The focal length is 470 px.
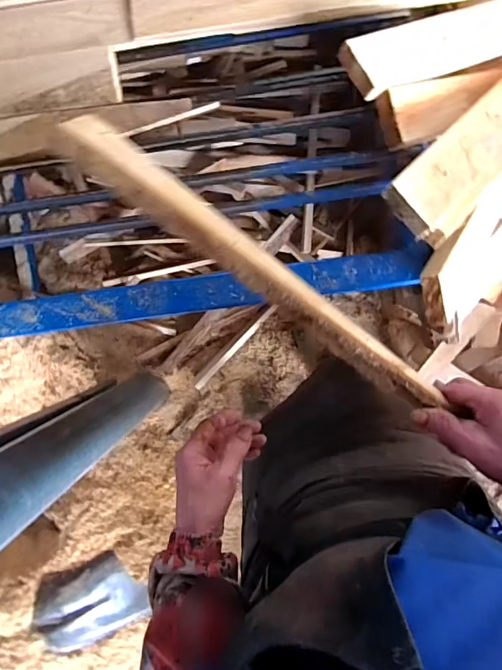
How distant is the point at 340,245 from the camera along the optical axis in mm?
1334

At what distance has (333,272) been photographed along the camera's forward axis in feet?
1.70

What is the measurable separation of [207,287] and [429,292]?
232 mm

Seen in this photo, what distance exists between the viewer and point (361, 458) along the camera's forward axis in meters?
0.59

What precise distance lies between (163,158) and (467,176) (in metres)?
0.81

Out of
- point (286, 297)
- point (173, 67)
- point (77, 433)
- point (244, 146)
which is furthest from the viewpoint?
point (244, 146)

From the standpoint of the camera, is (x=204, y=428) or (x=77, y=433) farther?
(x=77, y=433)

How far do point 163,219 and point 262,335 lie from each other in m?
0.95

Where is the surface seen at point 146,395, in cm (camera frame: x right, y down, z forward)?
(-26.3, 15.2, 117.8)

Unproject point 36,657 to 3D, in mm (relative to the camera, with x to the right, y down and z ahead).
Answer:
(-622, 934, 1360)

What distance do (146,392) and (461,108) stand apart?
3.023 feet

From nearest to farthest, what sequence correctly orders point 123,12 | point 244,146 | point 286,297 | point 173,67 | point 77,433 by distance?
point 286,297 < point 123,12 < point 77,433 < point 173,67 < point 244,146

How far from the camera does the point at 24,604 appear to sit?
4.306 feet

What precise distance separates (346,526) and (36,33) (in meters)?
0.59

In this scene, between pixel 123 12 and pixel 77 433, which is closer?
pixel 123 12

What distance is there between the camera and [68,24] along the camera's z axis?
0.48 m

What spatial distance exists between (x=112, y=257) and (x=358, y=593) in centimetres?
117.3

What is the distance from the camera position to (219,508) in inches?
18.08

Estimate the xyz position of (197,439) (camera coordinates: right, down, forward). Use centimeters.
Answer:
(-5.7, 11.2, 50.1)

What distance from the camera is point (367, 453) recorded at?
0.59 m

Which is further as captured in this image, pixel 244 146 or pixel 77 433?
pixel 244 146

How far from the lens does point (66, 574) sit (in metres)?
1.33

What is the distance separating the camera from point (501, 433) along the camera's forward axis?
40.1 cm
